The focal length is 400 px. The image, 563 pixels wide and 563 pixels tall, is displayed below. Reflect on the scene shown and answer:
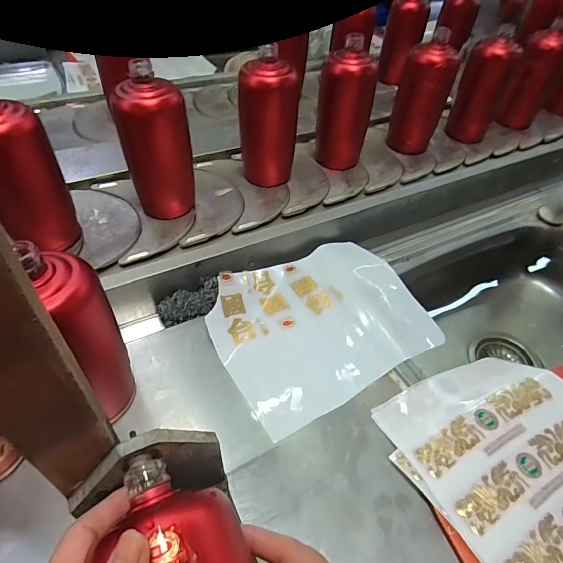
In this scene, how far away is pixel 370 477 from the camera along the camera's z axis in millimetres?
361

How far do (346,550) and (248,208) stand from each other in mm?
427

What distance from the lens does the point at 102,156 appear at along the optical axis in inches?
24.67

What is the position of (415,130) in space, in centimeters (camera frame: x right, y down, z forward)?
(23.4, -26.3, 70.2)

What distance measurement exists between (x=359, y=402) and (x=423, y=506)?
10.6 centimetres

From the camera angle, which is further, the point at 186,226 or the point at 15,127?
the point at 186,226

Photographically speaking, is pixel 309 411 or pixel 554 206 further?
pixel 554 206

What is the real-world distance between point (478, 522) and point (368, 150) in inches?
23.09

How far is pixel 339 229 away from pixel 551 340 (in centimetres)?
35.0

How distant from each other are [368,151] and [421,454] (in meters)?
0.53

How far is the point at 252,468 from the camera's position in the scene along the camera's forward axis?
366mm

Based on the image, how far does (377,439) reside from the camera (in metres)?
0.39

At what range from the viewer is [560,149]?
783 millimetres

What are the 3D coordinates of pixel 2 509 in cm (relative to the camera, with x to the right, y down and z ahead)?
(-23.4, 19.2, 33.9)

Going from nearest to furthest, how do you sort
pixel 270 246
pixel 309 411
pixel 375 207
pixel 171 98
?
1. pixel 309 411
2. pixel 171 98
3. pixel 270 246
4. pixel 375 207

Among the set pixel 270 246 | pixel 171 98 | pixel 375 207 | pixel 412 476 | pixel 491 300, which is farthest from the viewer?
pixel 491 300

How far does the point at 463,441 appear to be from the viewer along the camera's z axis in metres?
0.38

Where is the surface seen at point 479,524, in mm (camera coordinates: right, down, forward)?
(163, 200, 332)

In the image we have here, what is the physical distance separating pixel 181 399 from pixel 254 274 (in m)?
0.18

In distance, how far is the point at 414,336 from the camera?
48.3 centimetres

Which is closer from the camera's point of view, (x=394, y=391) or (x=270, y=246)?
(x=394, y=391)

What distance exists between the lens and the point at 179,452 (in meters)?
0.27

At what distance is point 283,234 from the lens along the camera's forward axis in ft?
1.79
